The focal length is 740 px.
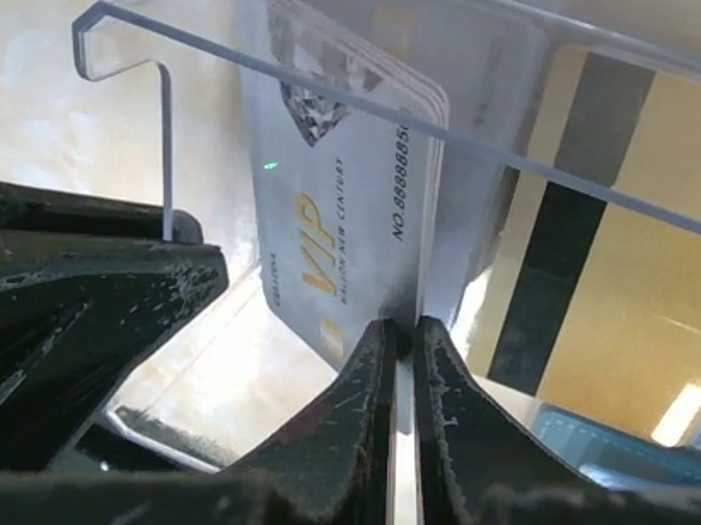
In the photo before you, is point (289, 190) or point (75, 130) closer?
point (289, 190)

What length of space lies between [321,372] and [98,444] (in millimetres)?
125

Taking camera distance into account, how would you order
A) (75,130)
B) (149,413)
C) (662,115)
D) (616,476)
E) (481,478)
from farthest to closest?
1. (149,413)
2. (75,130)
3. (616,476)
4. (662,115)
5. (481,478)

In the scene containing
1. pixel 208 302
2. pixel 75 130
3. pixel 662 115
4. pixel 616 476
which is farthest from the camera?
pixel 75 130

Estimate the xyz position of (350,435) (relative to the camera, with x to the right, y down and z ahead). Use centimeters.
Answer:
(0.0, 2.0, 8.8)

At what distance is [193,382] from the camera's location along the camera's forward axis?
252 mm

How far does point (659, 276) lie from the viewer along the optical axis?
14.8cm

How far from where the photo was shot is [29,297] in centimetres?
12.7

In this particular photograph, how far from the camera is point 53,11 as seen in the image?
191mm

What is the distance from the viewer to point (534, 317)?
0.545 ft

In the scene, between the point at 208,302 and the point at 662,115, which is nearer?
the point at 662,115

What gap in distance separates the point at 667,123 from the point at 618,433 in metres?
0.083

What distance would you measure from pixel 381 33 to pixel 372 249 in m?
0.047

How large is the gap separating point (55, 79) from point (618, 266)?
15.3cm

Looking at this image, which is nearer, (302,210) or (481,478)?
(481,478)

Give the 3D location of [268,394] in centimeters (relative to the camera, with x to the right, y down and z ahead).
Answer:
(-2.5, 4.2, 23.9)

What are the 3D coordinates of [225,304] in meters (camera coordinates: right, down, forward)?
(-0.036, 0.012, 0.224)

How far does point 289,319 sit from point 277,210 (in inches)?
1.23

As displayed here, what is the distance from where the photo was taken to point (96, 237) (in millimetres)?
138

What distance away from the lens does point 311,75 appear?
0.421 ft

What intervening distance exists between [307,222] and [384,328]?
0.029 meters

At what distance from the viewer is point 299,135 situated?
0.456ft

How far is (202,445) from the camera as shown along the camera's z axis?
0.886 ft
